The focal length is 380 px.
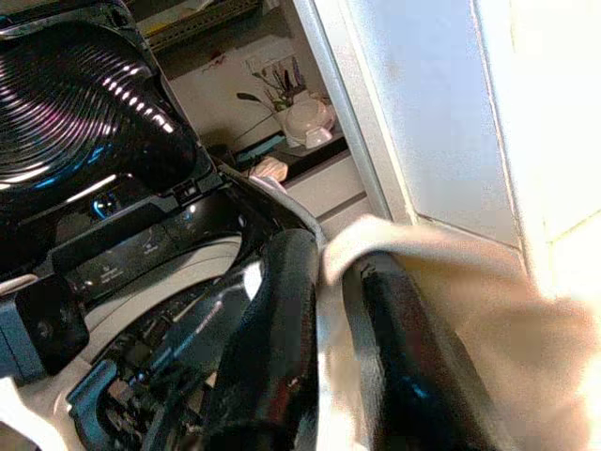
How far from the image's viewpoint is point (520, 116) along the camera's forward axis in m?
0.206

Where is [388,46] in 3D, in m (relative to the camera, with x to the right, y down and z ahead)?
(0.063, -0.125, 0.270)

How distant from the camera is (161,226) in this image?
0.751m

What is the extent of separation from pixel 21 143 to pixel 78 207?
0.422ft

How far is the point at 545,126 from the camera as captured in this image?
8.29 inches

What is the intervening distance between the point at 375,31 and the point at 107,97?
1.645 ft

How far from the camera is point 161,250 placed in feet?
2.530

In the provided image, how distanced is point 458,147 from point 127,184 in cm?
58.4

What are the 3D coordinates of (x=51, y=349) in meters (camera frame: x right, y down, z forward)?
(-0.102, 0.052, 0.155)

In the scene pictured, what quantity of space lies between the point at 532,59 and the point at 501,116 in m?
0.031

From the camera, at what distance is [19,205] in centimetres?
60.2

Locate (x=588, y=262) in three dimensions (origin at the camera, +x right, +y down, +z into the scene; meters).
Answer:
(0.193, 0.027, 0.253)

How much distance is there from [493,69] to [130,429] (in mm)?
238

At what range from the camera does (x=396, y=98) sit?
29.4cm

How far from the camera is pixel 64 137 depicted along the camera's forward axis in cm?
60.6

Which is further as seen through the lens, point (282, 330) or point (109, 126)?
point (109, 126)

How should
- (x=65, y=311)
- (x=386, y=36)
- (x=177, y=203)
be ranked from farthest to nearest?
1. (x=177, y=203)
2. (x=386, y=36)
3. (x=65, y=311)

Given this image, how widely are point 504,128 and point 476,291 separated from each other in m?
0.162

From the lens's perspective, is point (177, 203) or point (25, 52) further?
point (177, 203)

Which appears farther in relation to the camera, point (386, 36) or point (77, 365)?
point (386, 36)

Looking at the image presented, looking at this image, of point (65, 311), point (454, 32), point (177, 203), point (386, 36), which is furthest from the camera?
point (177, 203)

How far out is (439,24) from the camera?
0.216m

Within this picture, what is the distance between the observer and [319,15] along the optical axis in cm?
29.3
